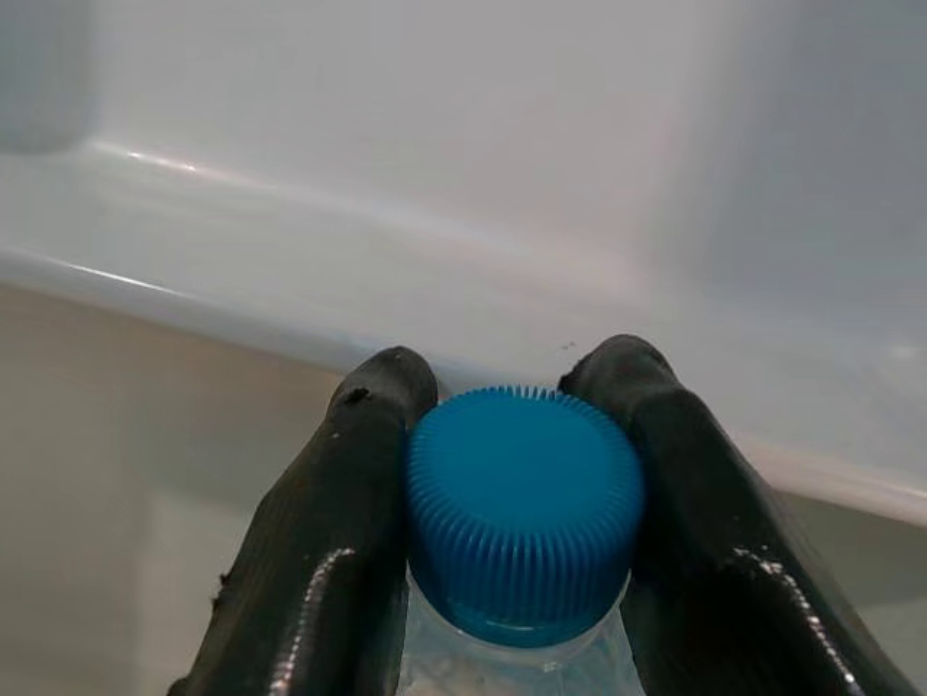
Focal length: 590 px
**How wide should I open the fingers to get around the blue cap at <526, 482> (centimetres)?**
Approx. 2.6 centimetres.

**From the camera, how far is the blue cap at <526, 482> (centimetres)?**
Approx. 6.9 centimetres.

